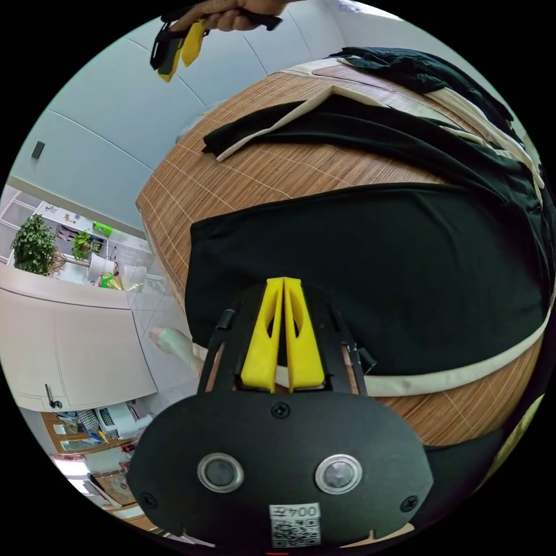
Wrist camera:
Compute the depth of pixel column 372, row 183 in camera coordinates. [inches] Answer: 8.2 inches
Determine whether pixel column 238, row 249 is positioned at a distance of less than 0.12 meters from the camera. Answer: no
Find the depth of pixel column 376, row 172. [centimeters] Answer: 20.7 centimeters
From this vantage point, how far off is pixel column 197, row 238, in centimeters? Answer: 29.7 centimeters
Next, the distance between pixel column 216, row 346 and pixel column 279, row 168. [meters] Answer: 0.318 meters
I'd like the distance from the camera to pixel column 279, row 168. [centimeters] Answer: 26.7 centimeters
